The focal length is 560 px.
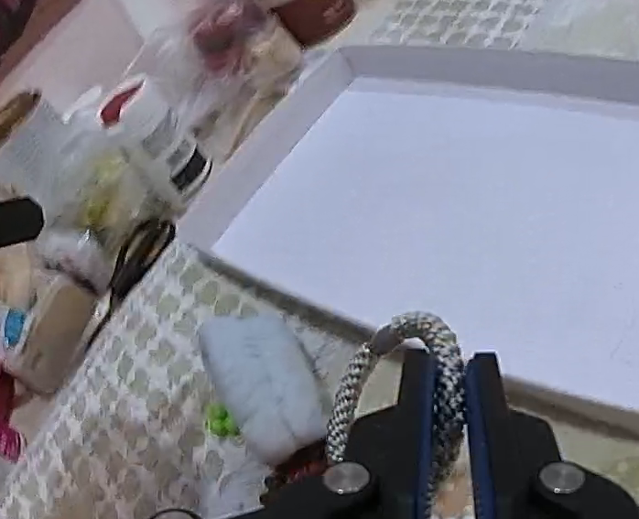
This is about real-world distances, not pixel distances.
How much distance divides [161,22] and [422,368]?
505mm

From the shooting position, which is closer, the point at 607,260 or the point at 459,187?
the point at 607,260

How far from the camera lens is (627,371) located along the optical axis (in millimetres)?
215

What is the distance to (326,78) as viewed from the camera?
1.453ft

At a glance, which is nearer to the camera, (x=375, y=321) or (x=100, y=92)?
(x=375, y=321)

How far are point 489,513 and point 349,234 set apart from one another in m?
0.280

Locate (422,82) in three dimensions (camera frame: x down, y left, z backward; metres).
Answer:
(-0.131, -0.074, -0.398)

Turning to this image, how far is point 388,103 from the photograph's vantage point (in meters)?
0.413

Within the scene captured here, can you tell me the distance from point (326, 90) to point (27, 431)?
0.374 metres

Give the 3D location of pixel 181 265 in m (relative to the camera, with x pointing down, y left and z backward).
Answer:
(0.006, 0.103, -0.409)

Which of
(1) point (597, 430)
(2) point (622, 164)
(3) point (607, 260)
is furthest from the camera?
(2) point (622, 164)

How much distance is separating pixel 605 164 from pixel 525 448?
0.254 meters

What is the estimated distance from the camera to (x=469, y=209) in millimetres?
314

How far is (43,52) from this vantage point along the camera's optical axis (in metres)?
0.478

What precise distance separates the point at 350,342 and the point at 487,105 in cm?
18.8

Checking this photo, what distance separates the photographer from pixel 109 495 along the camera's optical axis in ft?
1.037

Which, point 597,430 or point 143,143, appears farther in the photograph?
point 143,143

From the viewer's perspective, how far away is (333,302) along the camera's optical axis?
1.047ft

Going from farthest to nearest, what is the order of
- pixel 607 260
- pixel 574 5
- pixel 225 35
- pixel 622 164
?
pixel 225 35
pixel 574 5
pixel 622 164
pixel 607 260

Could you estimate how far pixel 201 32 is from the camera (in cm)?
48.0

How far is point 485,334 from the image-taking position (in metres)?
0.262

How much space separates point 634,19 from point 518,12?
10.4 cm

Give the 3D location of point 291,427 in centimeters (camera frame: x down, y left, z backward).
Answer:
(7.8, 1.5, -25.4)
